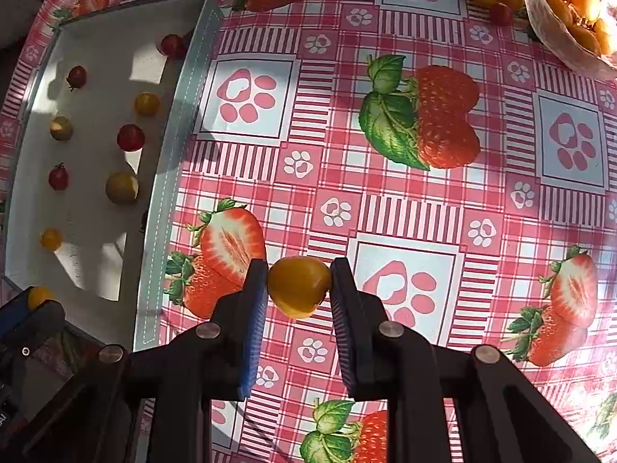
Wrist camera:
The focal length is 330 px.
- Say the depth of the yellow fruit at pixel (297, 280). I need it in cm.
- Approximately 11.4 centimeters.
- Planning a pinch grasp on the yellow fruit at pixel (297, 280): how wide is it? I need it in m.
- 0.023 meters
